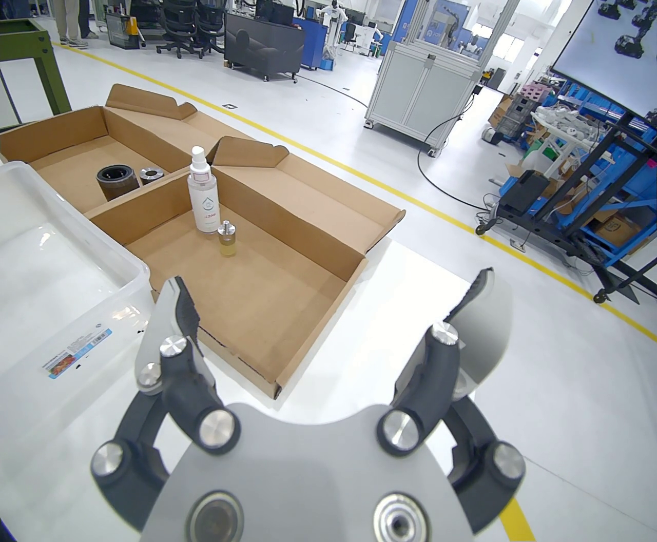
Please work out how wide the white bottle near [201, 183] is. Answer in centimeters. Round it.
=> Something like 4 centimeters.
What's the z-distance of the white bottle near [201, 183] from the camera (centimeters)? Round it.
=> That's 35 centimeters.
